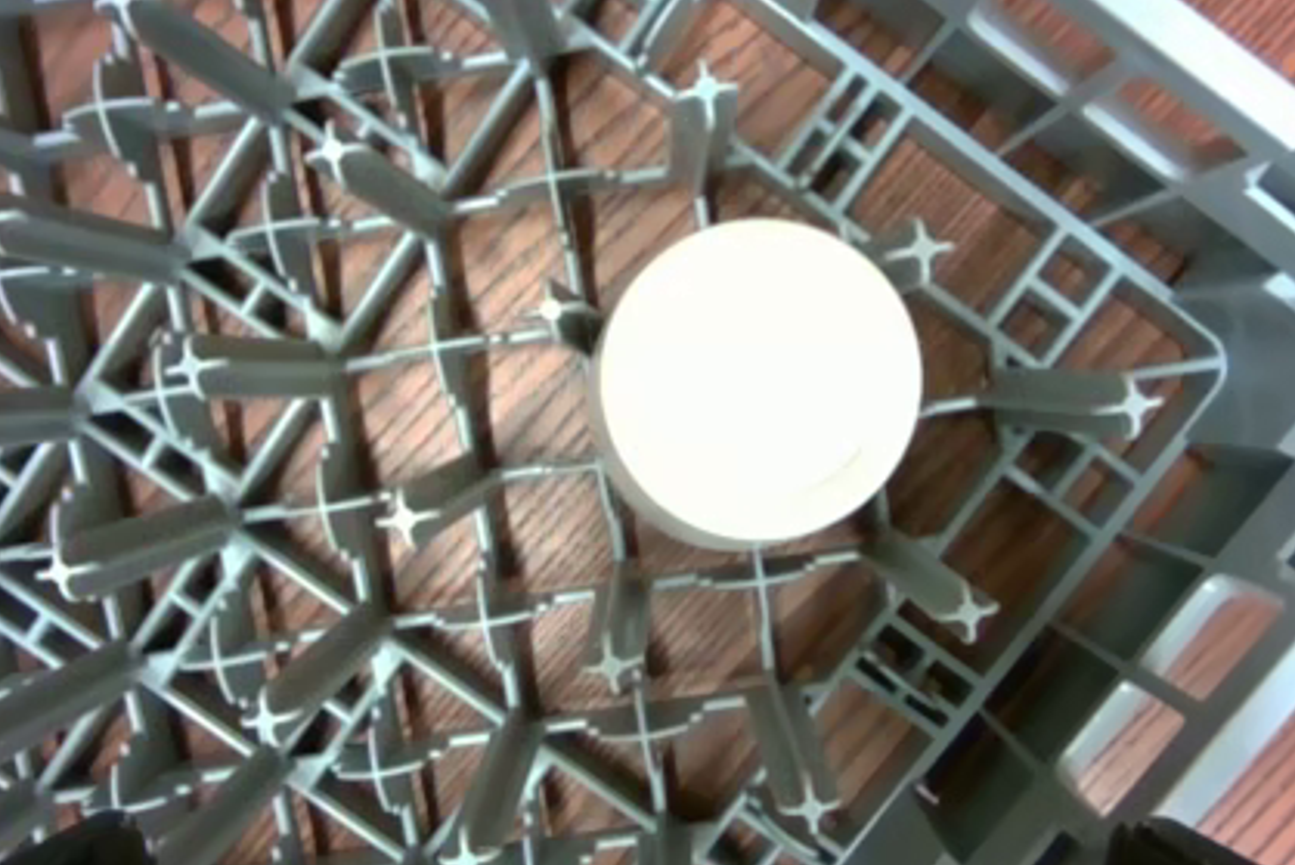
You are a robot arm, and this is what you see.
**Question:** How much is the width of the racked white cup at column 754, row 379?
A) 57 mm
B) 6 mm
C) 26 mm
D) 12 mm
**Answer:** A

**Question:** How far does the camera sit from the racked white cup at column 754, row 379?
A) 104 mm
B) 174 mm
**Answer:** B

